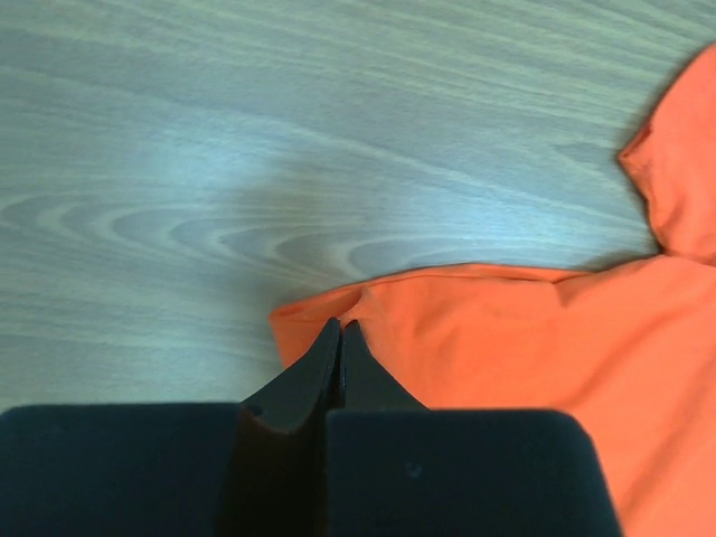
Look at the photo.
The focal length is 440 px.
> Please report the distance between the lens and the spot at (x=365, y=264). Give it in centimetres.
Approx. 22.9 centimetres.
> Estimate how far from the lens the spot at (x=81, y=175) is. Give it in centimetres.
Approx. 19.6 centimetres.
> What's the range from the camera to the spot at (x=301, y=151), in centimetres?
Approx. 21.3 centimetres.
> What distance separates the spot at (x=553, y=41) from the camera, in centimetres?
Approx. 22.7 centimetres.
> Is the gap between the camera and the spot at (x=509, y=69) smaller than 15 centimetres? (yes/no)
No.
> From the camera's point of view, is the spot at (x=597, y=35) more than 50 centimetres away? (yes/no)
No.
